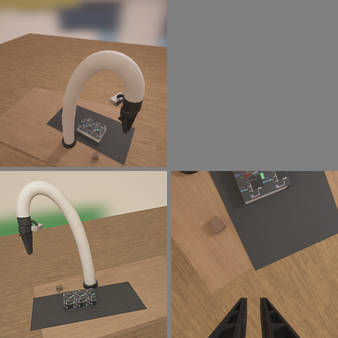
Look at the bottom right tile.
| tool tip to the block at <217, 225> along axis | 0.239 m |
| the block at <217, 225> in-plane end effector correction | Left: 0.090 m, then up: 0.095 m |
